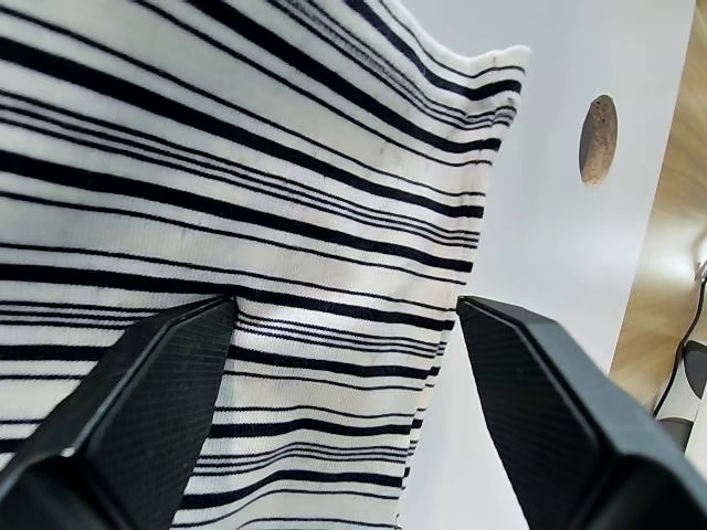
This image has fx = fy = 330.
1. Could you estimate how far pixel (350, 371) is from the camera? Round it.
about 0.12 meters
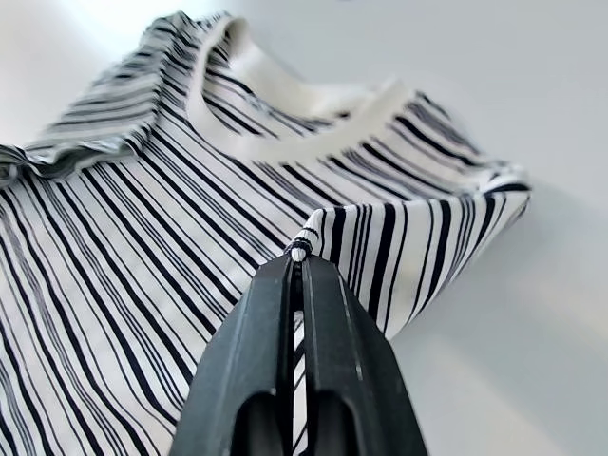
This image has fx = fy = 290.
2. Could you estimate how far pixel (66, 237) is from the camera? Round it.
about 0.19 meters
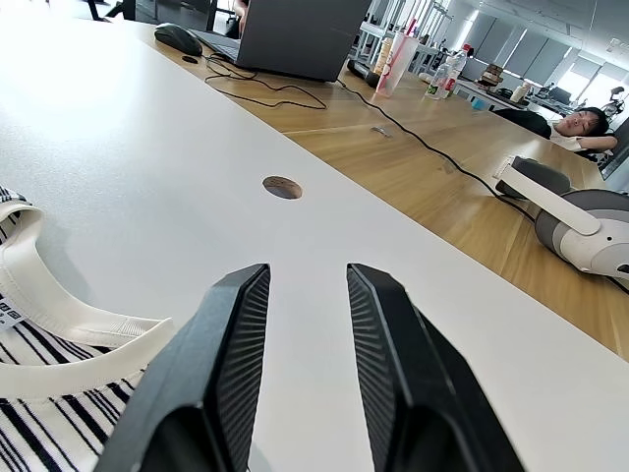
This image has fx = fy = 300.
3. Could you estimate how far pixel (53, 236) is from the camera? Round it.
about 0.21 meters
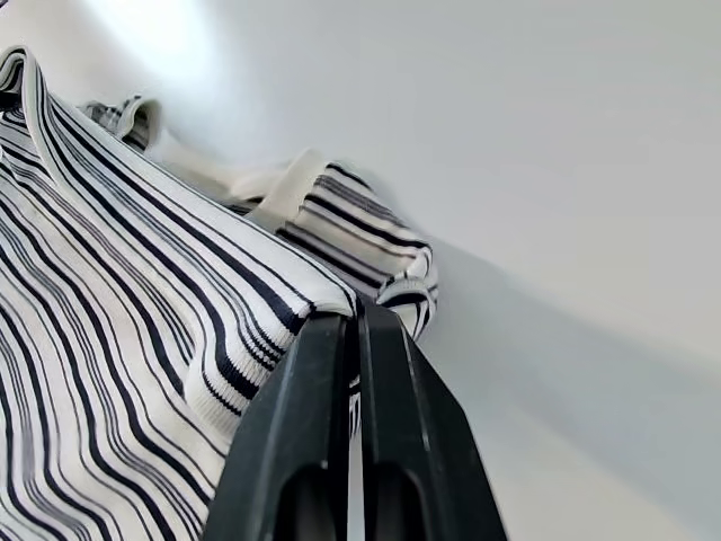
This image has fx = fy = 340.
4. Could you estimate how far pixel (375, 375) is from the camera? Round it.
about 0.07 meters
